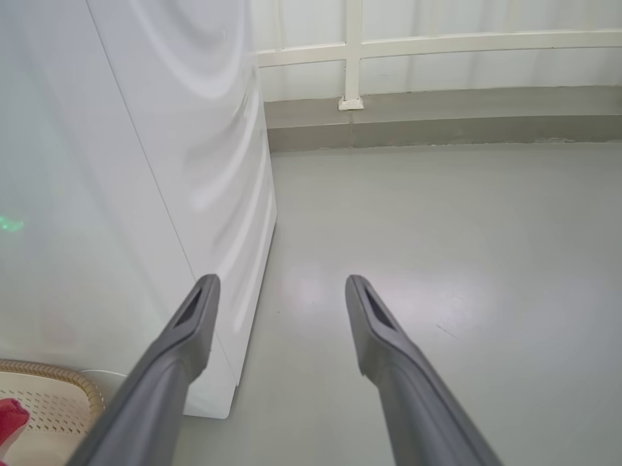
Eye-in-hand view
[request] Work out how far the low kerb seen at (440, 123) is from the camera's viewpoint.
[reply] 0.933 metres
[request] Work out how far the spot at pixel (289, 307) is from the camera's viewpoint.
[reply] 0.527 metres
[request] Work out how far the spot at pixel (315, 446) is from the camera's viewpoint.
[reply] 0.363 metres
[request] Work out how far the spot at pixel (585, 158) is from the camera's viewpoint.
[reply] 0.864 metres
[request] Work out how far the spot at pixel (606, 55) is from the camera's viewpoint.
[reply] 1.077 metres
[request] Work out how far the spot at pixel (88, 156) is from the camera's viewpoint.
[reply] 0.155 metres
